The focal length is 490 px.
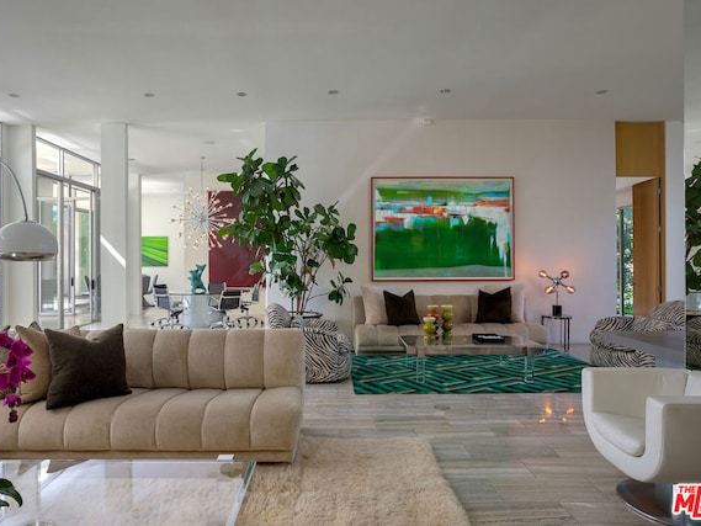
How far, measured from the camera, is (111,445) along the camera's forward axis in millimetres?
2656

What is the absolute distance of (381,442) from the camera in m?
3.24

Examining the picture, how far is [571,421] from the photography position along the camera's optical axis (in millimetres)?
3755

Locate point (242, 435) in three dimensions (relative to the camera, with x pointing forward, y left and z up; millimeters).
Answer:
(2702, 600, -953)

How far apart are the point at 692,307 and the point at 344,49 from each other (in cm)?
363

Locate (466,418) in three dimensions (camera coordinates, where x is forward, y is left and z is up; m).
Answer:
(3.82, -0.89, -1.20)

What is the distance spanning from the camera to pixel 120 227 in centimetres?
712

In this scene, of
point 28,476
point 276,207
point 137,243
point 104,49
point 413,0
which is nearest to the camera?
point 28,476

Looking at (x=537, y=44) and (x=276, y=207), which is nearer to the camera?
(x=537, y=44)

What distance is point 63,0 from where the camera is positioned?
12.6ft

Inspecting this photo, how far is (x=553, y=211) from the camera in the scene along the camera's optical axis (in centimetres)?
722

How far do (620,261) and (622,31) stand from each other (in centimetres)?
556

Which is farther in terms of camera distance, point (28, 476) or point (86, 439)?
point (86, 439)

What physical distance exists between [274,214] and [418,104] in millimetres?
2396

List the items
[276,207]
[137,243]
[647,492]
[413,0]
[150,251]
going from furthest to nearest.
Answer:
[150,251] → [137,243] → [276,207] → [413,0] → [647,492]

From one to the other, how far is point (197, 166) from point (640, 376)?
9602 millimetres

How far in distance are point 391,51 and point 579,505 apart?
13.5 feet

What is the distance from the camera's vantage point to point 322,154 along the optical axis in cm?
713

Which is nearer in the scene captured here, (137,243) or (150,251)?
(137,243)

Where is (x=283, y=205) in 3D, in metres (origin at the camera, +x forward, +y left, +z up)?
(6.29, 0.86, 0.74)

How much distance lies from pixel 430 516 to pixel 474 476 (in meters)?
0.59

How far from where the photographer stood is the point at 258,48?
4.73m

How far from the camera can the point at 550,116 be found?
700 cm
